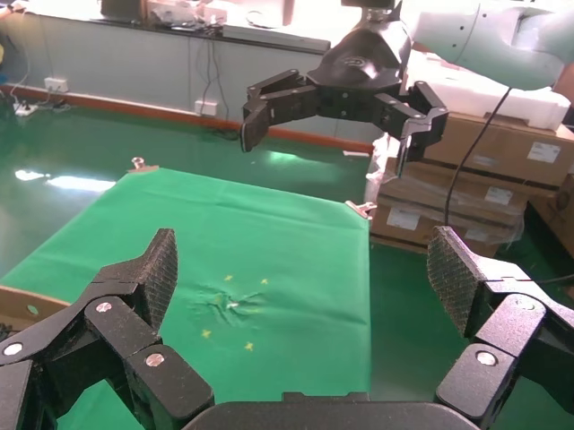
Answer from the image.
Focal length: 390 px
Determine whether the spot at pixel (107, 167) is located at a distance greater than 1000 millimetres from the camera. Yes
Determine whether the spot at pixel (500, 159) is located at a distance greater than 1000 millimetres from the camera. Yes
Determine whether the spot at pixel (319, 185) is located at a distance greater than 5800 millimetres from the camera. No
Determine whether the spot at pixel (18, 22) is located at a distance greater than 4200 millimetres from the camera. No
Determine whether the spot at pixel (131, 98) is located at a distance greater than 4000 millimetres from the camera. No
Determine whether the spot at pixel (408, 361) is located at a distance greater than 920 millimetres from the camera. Yes
